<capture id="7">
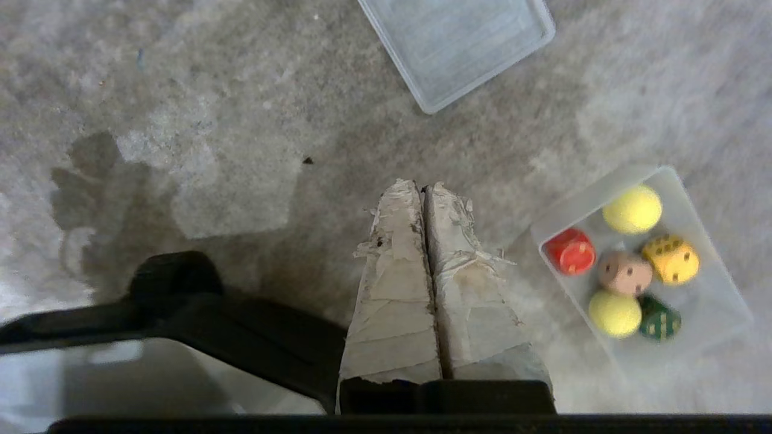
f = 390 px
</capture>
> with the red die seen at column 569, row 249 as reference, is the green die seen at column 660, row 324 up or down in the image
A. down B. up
A.
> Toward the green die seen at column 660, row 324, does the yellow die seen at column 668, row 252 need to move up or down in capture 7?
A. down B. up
A.
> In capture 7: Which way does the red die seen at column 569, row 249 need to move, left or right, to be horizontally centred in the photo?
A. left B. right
A.
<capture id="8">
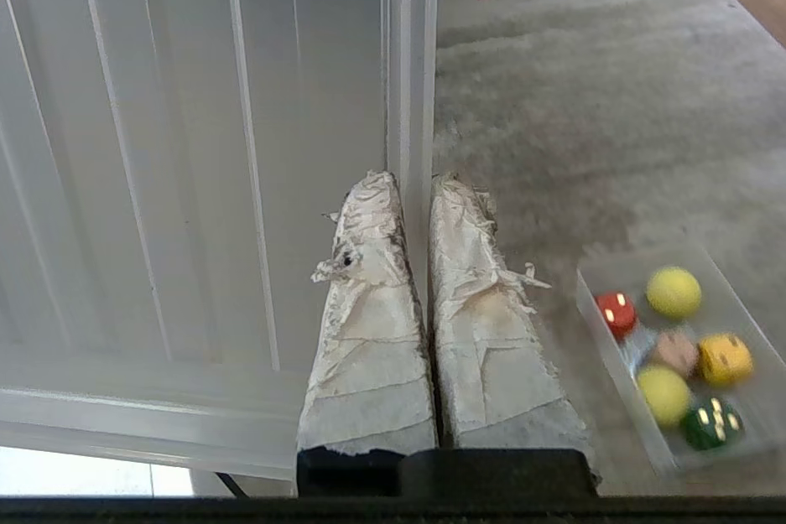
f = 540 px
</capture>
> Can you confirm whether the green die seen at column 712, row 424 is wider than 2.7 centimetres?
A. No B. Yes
B.
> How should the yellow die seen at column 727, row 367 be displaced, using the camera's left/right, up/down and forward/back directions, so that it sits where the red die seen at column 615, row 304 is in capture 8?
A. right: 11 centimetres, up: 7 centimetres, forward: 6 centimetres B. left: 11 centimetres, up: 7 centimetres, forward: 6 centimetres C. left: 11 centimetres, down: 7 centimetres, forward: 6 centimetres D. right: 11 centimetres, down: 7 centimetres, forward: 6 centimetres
B.
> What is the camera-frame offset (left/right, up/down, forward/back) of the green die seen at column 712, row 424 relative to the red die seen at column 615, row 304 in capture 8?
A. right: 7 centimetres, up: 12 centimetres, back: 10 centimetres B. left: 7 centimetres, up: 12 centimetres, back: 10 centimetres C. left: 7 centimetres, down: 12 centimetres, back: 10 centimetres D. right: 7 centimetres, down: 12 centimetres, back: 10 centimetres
D.
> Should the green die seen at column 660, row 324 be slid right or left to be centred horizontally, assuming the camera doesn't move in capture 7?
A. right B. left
B.
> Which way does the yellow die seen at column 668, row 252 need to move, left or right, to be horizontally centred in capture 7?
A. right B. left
B.
